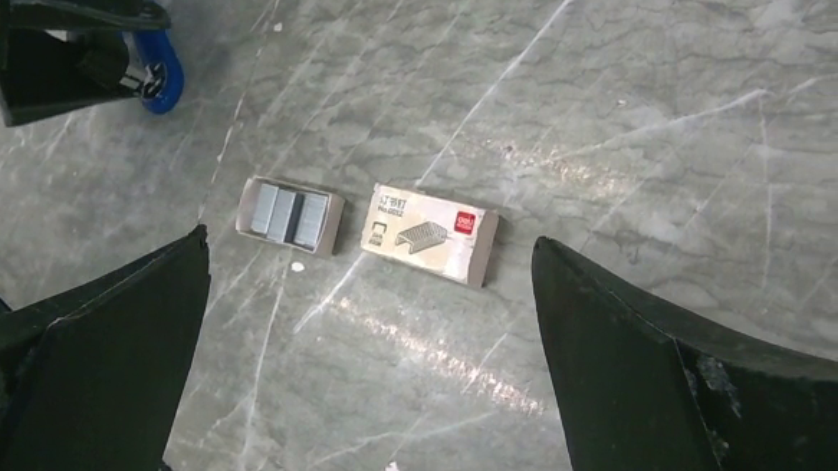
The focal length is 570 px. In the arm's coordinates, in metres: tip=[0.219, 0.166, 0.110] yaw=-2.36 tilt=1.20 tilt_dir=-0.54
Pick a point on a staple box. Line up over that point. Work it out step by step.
Staple box: at (431, 231)
Where the gripper would land: (512, 278)
Offset right in the image ≈ -0.027 m
Offset up in the image ≈ 0.020 m
Image right, in the arm's axes = (cos(yaw), sin(yaw)) = (cos(-2.36), sin(-2.36)) = (-0.710, -0.704)
Image up, in the arm's axes = (-sin(yaw), cos(yaw)) = (0.704, -0.710)
Move = offset right × image right + offset up × image up = -0.027 × (-0.710, -0.704) + 0.020 × (0.704, -0.710) = (0.033, 0.005) m
New position = tip + move = (0.219, 0.166) + (0.033, 0.005) = (0.252, 0.171) m
Distance to move = √(0.033² + 0.005²) = 0.033 m
Lined up already (within 0.02 m)? 0.033 ≥ 0.02, so no
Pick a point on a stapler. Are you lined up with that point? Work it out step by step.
Stapler: at (150, 76)
Where the gripper would land: (512, 278)
Offset right in the image ≈ -0.230 m
Offset up in the image ≈ 0.138 m
Image right, in the arm's axes = (cos(yaw), sin(yaw)) = (cos(-2.36), sin(-2.36)) = (-0.710, -0.704)
Image up, in the arm's axes = (-sin(yaw), cos(yaw)) = (0.704, -0.710)
Move = offset right × image right + offset up × image up = -0.230 × (-0.710, -0.704) + 0.138 × (0.704, -0.710) = (0.260, 0.064) m
New position = tip + move = (0.219, 0.166) + (0.260, 0.064) = (0.479, 0.230) m
Distance to move = √(0.260² + 0.064²) = 0.268 m
Lined up (within 0.02 m)? 0.268 ≥ 0.02, so no
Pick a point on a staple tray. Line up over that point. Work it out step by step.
Staple tray: at (289, 216)
Where the gripper would land: (512, 278)
Offset right in the image ≈ -0.108 m
Offset up in the image ≈ 0.034 m
Image right, in the arm's axes = (cos(yaw), sin(yaw)) = (cos(-2.36), sin(-2.36)) = (-0.710, -0.704)
Image up, in the arm's axes = (-sin(yaw), cos(yaw)) = (0.704, -0.710)
Move = offset right × image right + offset up × image up = -0.108 × (-0.710, -0.704) + 0.034 × (0.704, -0.710) = (0.101, 0.052) m
New position = tip + move = (0.219, 0.166) + (0.101, 0.052) = (0.320, 0.218) m
Distance to move = √(0.101² + 0.052²) = 0.114 m
Lined up already (within 0.02 m)? 0.114 ≥ 0.02, so no
